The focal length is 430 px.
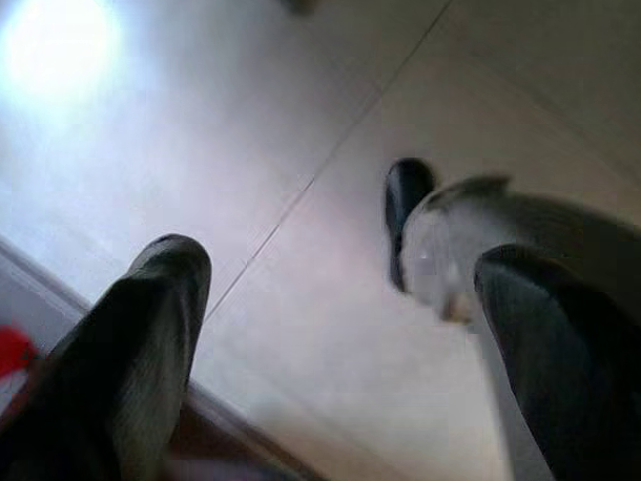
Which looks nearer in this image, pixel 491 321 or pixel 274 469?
pixel 491 321

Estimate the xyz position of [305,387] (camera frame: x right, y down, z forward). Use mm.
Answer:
(-24, 232, 681)

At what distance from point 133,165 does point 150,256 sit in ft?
1.983

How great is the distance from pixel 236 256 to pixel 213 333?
0.430 feet

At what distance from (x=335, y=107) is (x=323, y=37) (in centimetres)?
9.2

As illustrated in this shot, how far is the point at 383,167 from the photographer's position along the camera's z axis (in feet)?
1.994

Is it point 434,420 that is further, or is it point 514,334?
point 434,420

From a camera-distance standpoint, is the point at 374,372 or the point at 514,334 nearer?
the point at 514,334

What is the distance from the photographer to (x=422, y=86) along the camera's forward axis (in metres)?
0.581

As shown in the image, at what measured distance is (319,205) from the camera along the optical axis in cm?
62.7

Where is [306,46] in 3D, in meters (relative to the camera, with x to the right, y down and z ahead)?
(-0.019, -0.261, 0.578)

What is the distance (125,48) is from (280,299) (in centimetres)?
42.2

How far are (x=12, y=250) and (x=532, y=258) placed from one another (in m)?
0.790

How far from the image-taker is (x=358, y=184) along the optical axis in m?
0.616

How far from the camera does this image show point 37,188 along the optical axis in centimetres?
64.9

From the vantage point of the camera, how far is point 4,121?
631 millimetres

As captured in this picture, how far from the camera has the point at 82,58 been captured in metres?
0.606

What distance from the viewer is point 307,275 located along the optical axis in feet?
2.129

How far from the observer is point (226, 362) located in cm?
68.2

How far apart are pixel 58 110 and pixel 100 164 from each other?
0.315 ft

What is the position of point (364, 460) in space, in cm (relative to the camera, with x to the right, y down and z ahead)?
(7.1, 35.8, 69.7)
